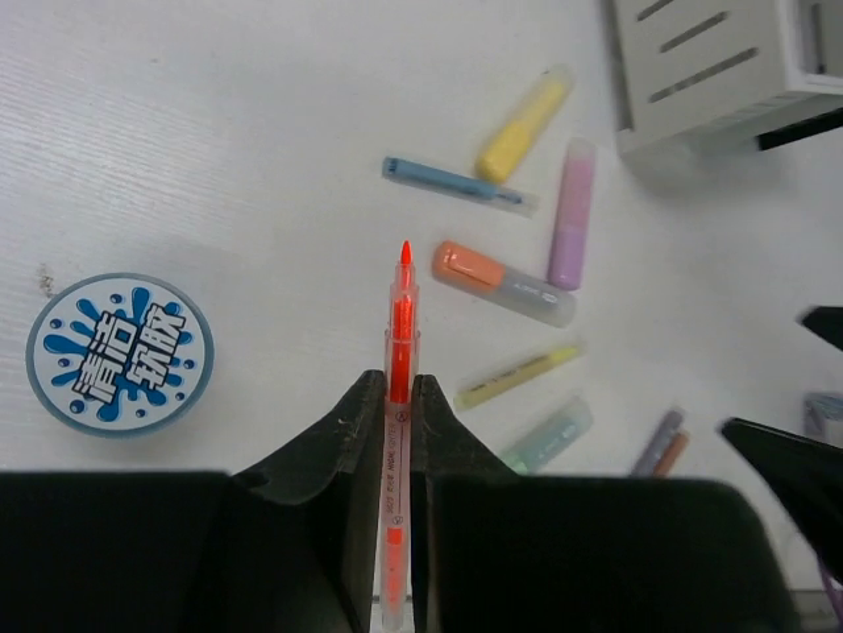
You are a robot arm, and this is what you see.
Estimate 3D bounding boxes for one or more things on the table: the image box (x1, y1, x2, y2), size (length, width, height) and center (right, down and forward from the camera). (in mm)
- orange marker: [432, 241, 576, 327]; [118, 25, 17]; [58, -19, 353] mm
- yellow highlighter: [476, 65, 573, 185]; [130, 25, 17]; [77, -141, 370] mm
- purple marker: [548, 138, 597, 291]; [118, 24, 16]; [111, -77, 385] mm

